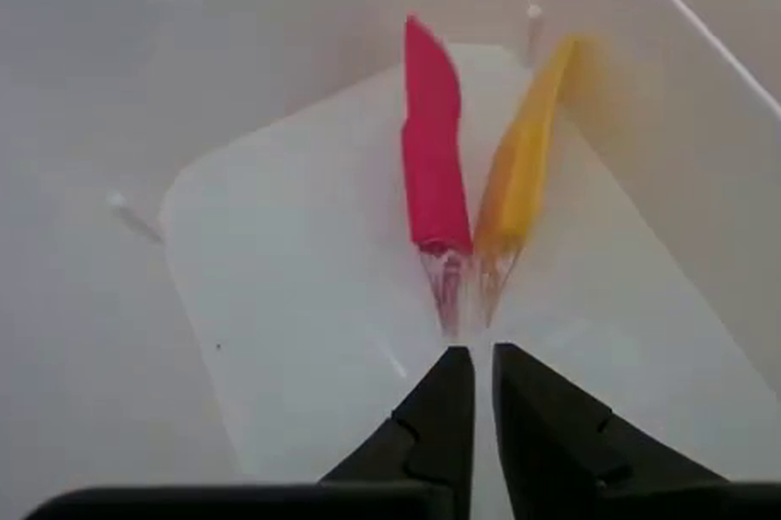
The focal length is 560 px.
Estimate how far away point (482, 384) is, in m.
0.14
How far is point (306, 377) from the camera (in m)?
0.14
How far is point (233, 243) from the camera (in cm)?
15.2
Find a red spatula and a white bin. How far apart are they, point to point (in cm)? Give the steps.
Red spatula: pixel (441, 149), depth: about 13.8 cm
White bin: pixel (137, 165), depth: about 14.9 cm
Offset across the image: about 8.2 cm
Depth offset = 14.9 - 13.8 = 1.1 cm
Straight-line distance = sqrt(offset across the image^2 + depth offset^2) = sqrt(8.2^2 + 1.1^2) = 8.3 cm
